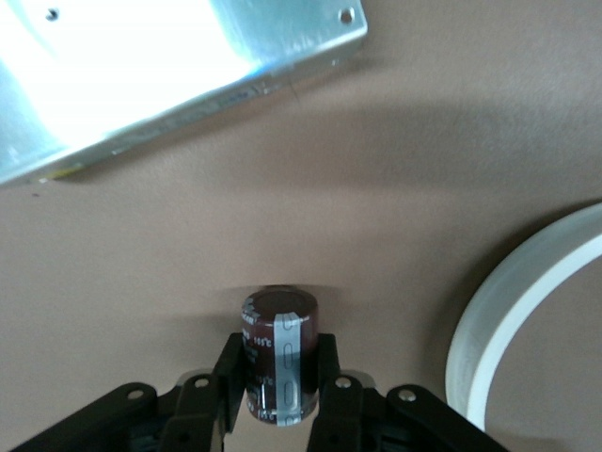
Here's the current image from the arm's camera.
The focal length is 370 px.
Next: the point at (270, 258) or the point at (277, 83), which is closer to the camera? the point at (277, 83)
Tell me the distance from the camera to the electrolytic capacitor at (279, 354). 0.135 m
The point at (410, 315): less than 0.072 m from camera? no
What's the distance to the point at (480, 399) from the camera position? 0.146 m
